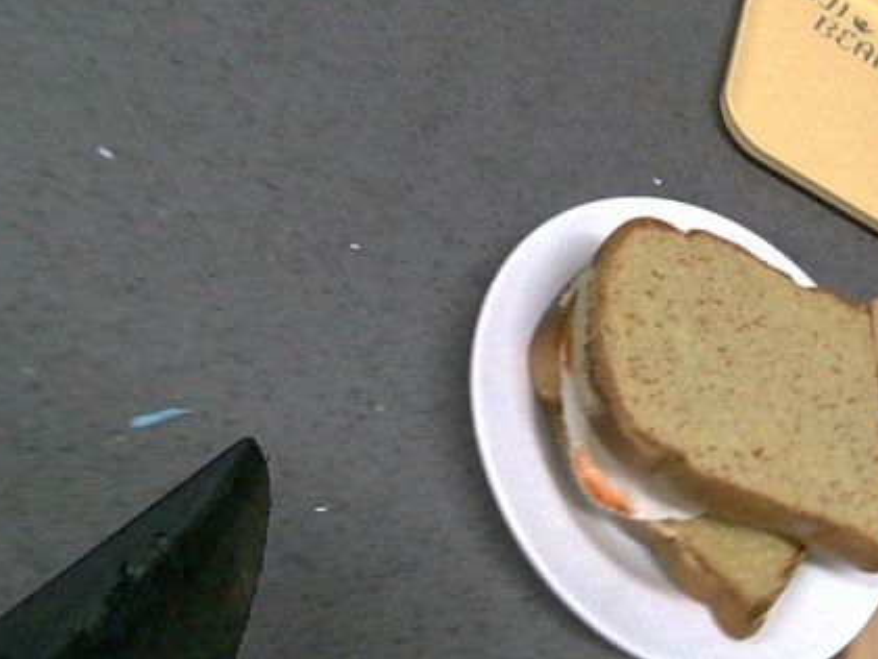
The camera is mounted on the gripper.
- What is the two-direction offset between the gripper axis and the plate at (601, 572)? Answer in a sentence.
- Aligning the claw with the plate at (601, 572) in the gripper's frame takes 14 mm right and 153 mm down.
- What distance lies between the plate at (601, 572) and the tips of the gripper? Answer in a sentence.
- The gap between the jaw tips and the plate at (601, 572) is about 200 mm.
